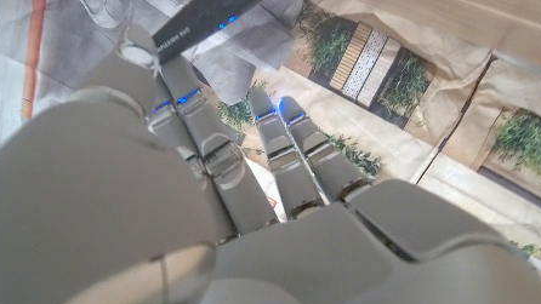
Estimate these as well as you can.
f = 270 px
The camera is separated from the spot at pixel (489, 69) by 50.4 cm.
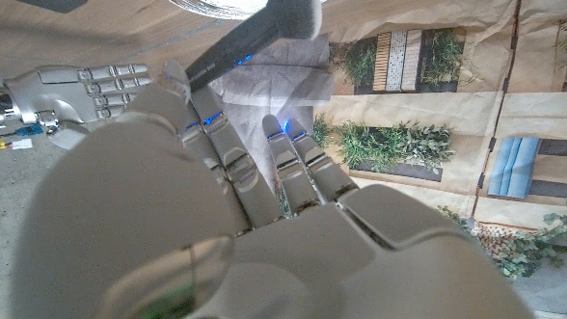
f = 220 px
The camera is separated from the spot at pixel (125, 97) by 39.9 cm.
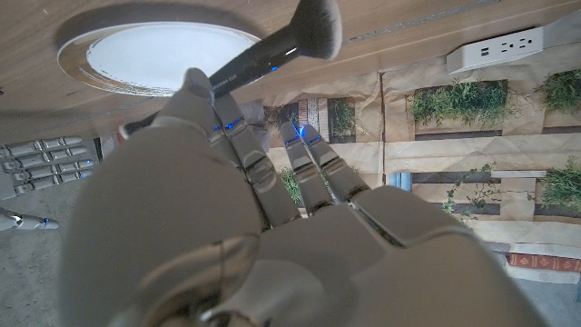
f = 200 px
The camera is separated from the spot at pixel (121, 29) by 18.9 cm.
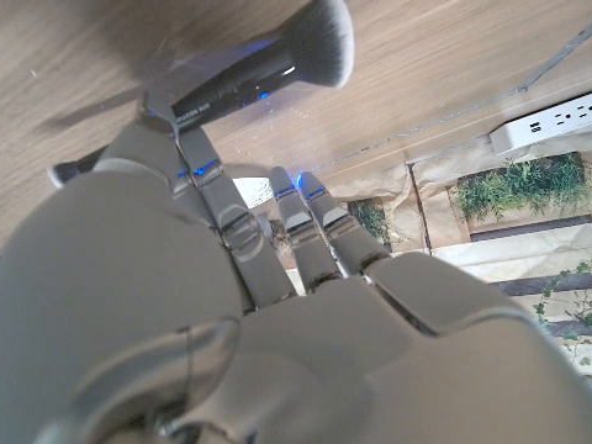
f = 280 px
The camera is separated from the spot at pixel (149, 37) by 10.6 cm.
